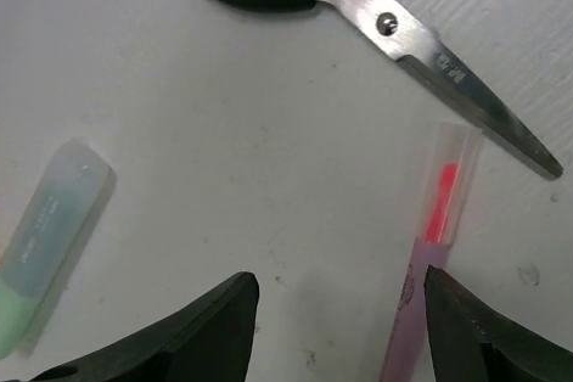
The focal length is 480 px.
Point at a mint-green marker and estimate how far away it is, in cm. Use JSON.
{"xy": [76, 177], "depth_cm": 19.0}
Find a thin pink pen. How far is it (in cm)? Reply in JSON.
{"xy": [456, 146], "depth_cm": 15.1}
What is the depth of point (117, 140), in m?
0.195
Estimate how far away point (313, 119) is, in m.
0.168
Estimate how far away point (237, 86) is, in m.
0.174
